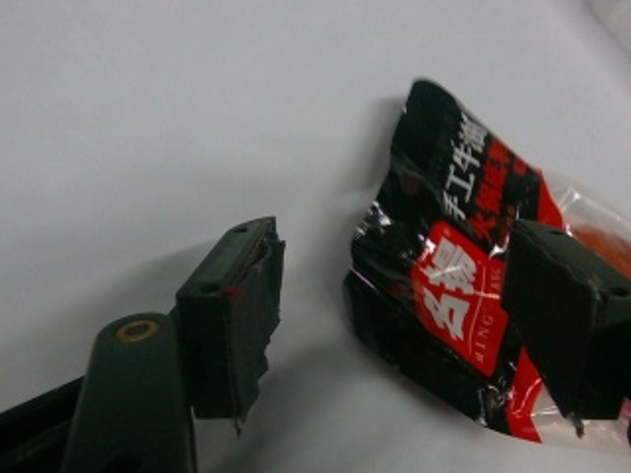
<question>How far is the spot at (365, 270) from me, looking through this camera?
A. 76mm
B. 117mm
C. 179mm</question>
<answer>B. 117mm</answer>
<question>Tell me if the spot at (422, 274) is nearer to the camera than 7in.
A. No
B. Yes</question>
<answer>B. Yes</answer>
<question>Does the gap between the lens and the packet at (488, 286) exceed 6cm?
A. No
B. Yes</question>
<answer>B. Yes</answer>
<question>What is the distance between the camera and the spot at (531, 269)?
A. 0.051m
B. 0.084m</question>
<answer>B. 0.084m</answer>
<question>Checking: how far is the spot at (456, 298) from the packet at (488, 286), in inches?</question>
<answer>0.5in</answer>
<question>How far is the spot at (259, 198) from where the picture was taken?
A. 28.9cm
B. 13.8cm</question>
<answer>B. 13.8cm</answer>
